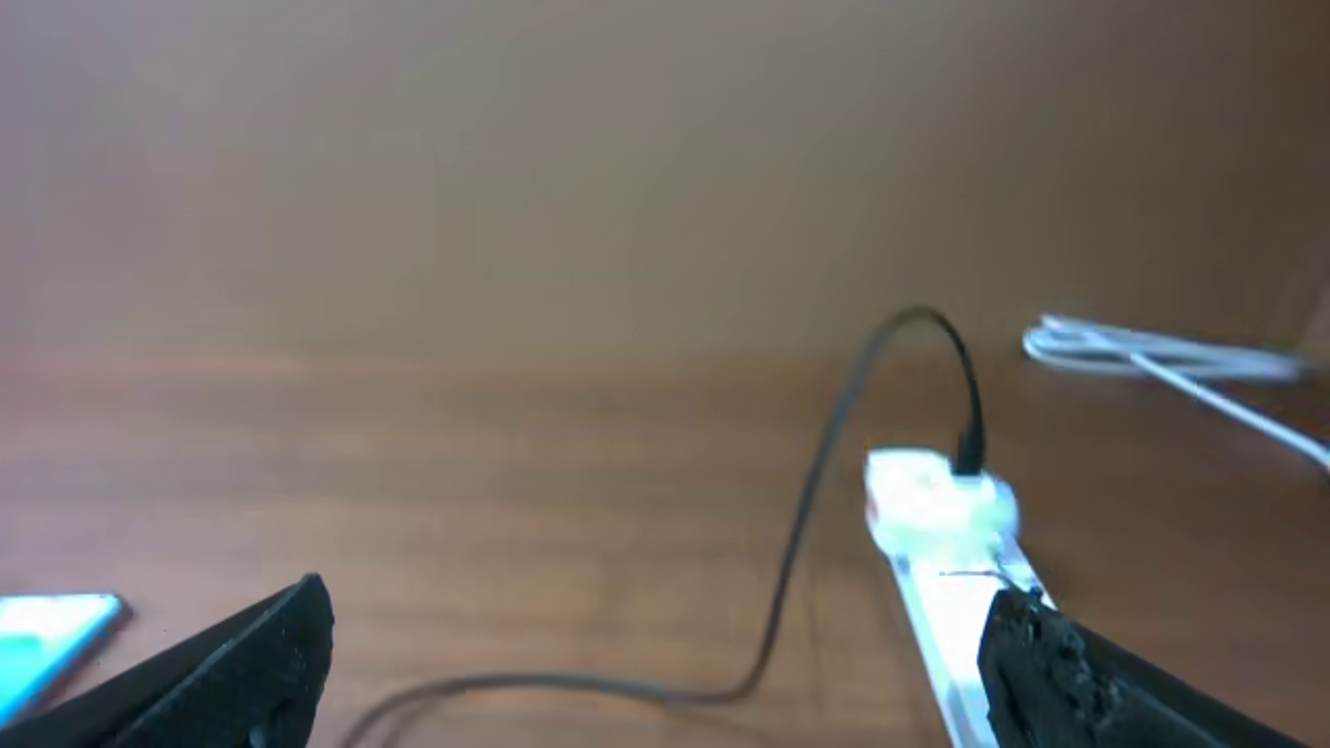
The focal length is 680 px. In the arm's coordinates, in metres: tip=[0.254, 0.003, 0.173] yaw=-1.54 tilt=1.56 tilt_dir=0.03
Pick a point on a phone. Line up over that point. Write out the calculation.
Phone: pixel (52, 624)
Going straight down, the gripper lands: below the image
Offset right in the image ≈ -0.306 m
Offset up in the image ≈ 0.175 m
Image right, in the arm's axes = (cos(yaw), sin(yaw)) = (cos(-1.54), sin(-1.54)) = (0.031, -1.000)
Image up, in the arm's axes = (-sin(yaw), cos(yaw)) = (1.000, 0.031)
Move = offset right × image right + offset up × image up = -0.306 × (0.031, -1.000) + 0.175 × (1.000, 0.031) = (0.166, 0.311) m
Goal = tip + move = (0.254, 0.003) + (0.166, 0.311) = (0.420, 0.314) m
Length of the move = √(0.166² + 0.311²) = 0.353 m
Lined up to begin with (within 0.02 m)? 0.353 ≥ 0.02, so no
